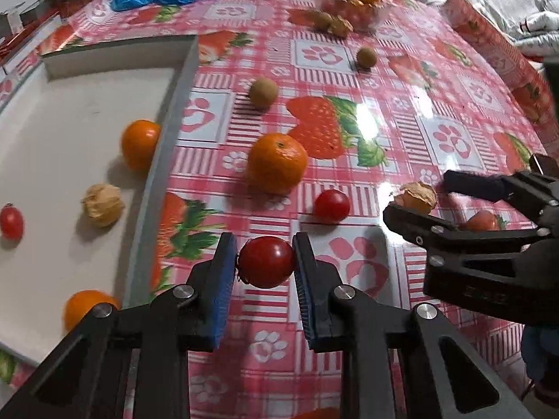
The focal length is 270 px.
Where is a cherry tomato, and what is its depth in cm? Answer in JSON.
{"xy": [265, 259], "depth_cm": 11.1}
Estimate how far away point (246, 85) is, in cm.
25.0
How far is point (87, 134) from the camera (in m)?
0.200
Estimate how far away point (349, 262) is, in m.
0.155
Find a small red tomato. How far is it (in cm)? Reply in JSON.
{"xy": [331, 206], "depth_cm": 16.1}
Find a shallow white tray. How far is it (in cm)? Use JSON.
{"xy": [53, 142], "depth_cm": 19.3}
